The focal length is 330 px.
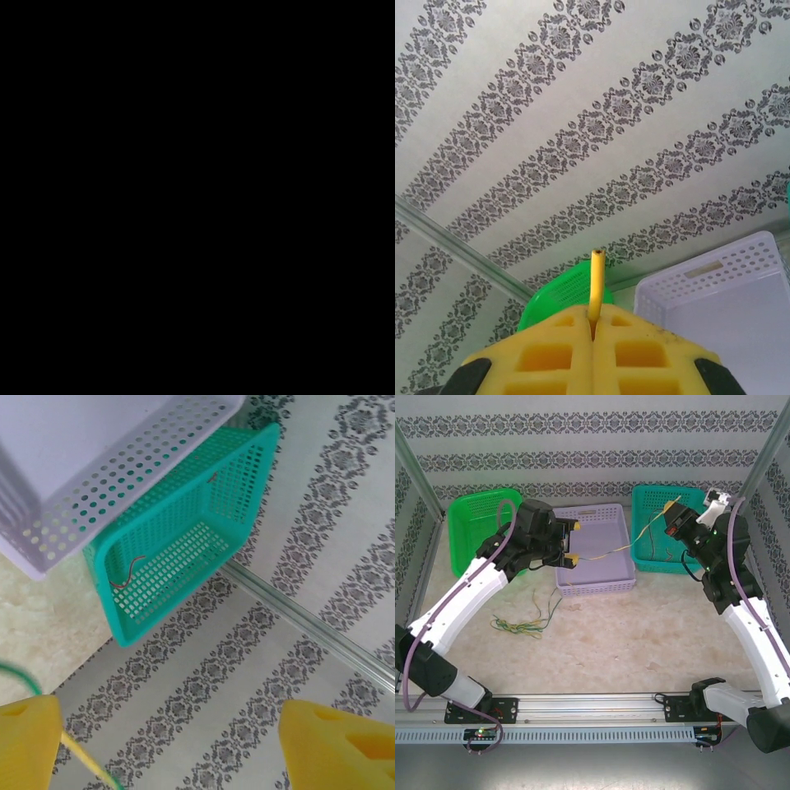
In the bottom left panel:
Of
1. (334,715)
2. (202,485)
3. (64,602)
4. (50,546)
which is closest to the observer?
(334,715)

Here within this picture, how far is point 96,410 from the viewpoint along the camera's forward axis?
13.58 inches

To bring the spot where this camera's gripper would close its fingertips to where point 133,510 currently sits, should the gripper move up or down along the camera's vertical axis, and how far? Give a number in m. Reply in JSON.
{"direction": "up", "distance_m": 0.130}

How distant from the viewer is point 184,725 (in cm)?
69.5

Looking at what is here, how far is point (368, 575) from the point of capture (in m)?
0.601

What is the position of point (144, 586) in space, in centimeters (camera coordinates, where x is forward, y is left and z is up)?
(58.5, 9.7, 1.1)

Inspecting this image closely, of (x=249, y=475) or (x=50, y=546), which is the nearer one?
(x=50, y=546)

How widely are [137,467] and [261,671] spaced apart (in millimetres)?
546

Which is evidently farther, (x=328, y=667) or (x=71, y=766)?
(x=328, y=667)

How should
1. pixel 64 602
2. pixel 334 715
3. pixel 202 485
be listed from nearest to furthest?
1. pixel 334 715
2. pixel 64 602
3. pixel 202 485

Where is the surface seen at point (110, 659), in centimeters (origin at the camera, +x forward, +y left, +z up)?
(76.1, 20.9, -16.1)

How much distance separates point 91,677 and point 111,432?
0.551 m

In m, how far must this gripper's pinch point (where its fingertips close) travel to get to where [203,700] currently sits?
0.661

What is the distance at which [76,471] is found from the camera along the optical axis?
0.370m

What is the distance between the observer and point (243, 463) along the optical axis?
0.550 metres

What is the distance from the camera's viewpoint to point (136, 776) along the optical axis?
25.35 inches

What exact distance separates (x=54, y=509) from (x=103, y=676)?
0.489m

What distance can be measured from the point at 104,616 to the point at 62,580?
0.580 ft

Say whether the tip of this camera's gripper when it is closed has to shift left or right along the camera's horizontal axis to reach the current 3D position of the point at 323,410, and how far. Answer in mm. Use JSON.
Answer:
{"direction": "right", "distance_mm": 179}

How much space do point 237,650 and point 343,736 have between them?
2.359 ft

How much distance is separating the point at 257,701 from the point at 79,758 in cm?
40.0

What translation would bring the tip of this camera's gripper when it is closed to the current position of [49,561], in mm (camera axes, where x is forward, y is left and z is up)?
(232, 146, 67)

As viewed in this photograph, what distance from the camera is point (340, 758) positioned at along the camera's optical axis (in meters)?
0.066

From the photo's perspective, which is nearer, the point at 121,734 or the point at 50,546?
the point at 50,546

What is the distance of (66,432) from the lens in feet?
1.086

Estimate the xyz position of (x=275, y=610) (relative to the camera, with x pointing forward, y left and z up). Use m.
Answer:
(0.826, -0.192, -0.044)

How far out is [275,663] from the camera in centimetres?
76.4
